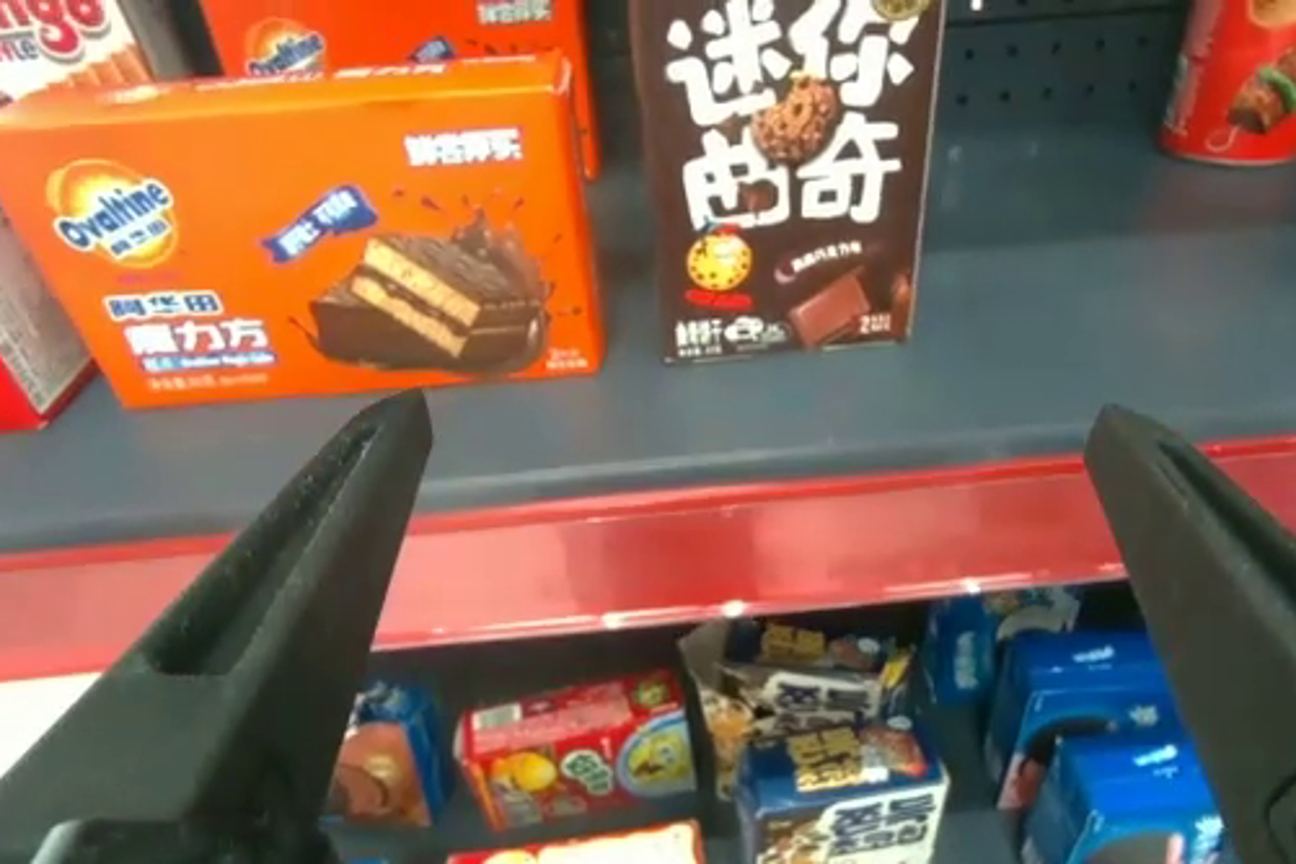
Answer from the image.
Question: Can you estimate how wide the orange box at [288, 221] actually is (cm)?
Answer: 10.1 cm.

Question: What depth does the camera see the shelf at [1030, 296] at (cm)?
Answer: 33.3 cm.

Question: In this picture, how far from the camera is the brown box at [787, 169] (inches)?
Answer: 10.5 in.

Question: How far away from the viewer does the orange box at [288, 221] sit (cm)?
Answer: 26.7 cm.

